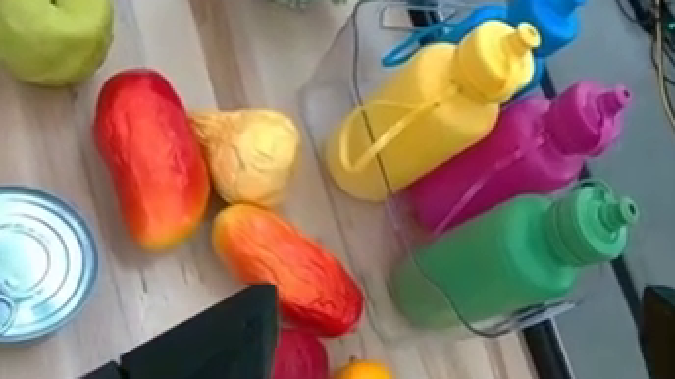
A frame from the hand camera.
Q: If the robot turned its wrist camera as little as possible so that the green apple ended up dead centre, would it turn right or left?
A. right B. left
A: B. left
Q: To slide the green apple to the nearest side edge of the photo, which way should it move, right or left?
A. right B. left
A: B. left
